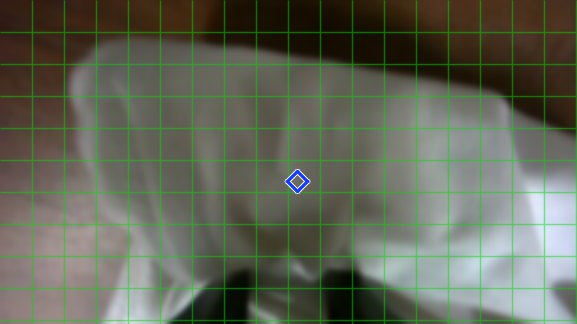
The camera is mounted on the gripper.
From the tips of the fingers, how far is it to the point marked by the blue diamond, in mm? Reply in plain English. Roughly 31 mm.
